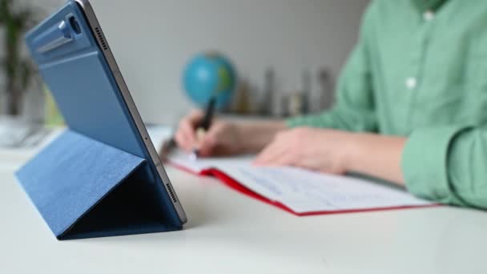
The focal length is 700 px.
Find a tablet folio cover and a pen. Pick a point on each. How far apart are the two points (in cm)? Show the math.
Tablet folio cover: pixel (90, 190), depth ≈ 59.4 cm
Pen: pixel (204, 125), depth ≈ 109.9 cm
Gap in the image plane ≈ 9.3 cm
Depth gap = 109.9 - 59.4 = 50.5 cm
Straight-line distance = sqrt(gap in the image plane^2 + depth gap^2) = sqrt(9.3^2 + 50.5^2) = 51.3 cm
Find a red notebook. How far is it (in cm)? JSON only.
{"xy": [301, 186], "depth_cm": 78.0}
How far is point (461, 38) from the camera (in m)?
0.894
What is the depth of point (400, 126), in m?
1.026
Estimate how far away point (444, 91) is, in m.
0.933
